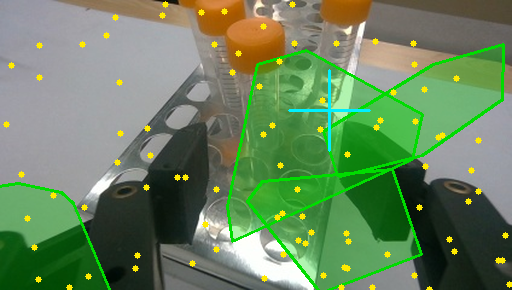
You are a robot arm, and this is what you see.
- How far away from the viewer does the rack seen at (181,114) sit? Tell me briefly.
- 147 mm from the camera.
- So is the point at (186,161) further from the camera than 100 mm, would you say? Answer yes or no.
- no
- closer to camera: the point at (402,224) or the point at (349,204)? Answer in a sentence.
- The closer one is the point at (402,224).
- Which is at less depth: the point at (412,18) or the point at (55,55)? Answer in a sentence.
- The point at (55,55) is in front.
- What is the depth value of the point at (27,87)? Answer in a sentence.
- The depth is 280 mm.
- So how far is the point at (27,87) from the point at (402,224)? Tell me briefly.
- Roughly 363 mm.
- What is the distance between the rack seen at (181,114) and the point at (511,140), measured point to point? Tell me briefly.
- Somewhere around 280 mm.
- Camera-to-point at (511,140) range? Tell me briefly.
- Roughly 230 mm.
